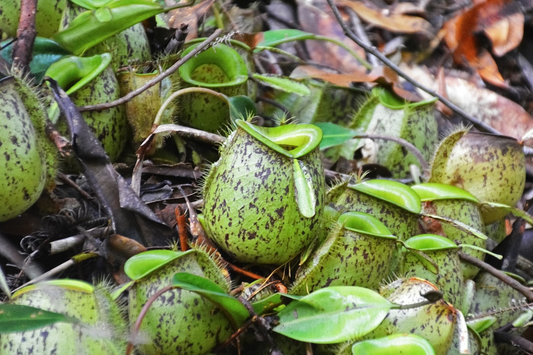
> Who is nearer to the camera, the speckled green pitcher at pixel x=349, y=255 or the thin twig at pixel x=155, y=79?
the speckled green pitcher
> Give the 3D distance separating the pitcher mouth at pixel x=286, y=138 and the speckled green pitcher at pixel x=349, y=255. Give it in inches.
2.3 inches
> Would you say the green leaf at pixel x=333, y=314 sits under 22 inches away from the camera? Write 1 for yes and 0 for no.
1
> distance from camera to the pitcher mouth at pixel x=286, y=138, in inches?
12.9 inches
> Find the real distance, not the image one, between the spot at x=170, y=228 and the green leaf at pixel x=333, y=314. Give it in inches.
3.7 inches
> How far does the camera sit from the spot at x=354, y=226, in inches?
12.9 inches
